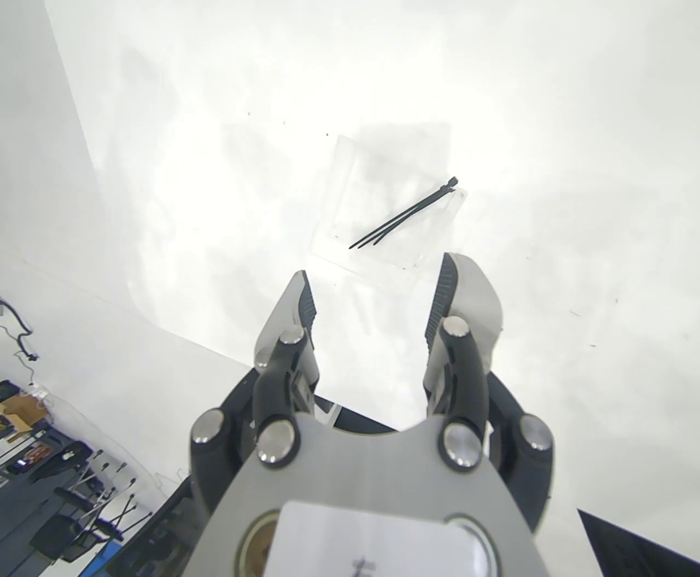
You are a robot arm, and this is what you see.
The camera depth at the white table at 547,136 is 16.5 cm.
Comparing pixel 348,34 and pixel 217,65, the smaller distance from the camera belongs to pixel 348,34.
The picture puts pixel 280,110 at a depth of 20.2 cm.
